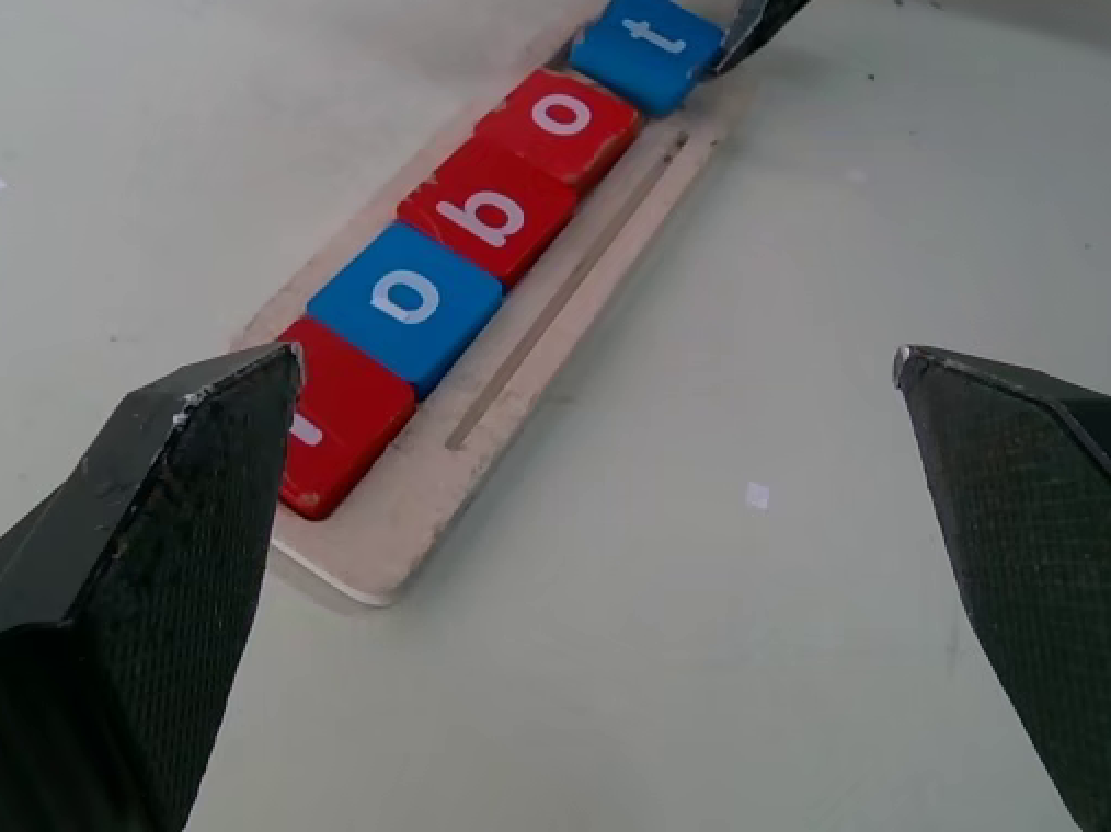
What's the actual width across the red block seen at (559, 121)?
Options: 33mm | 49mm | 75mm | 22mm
33mm
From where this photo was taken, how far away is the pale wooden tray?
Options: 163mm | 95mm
163mm
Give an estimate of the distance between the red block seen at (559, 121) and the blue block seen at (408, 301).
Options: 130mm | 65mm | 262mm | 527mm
65mm
